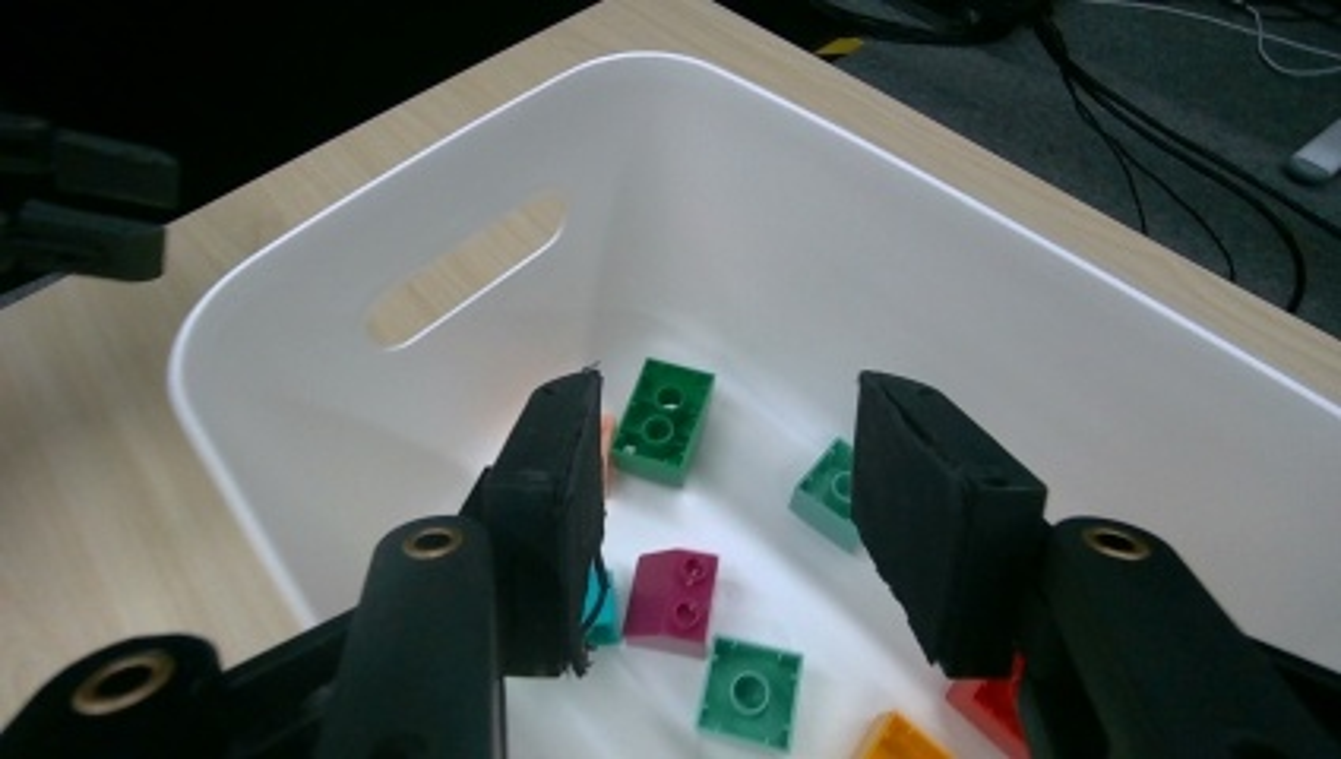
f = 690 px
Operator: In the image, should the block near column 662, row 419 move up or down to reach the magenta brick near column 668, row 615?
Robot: down
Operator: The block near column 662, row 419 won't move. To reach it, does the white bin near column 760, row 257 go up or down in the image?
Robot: down
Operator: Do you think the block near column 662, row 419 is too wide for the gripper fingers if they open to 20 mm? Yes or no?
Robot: yes
